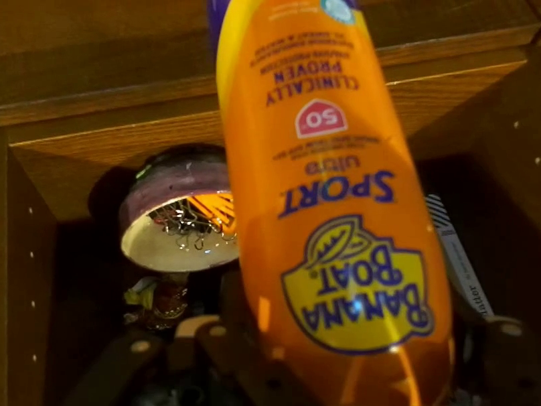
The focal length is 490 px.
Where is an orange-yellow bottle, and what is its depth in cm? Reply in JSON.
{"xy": [341, 258], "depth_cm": 12.8}
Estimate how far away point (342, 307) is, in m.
0.125
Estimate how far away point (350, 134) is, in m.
0.141
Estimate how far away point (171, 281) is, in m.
0.450
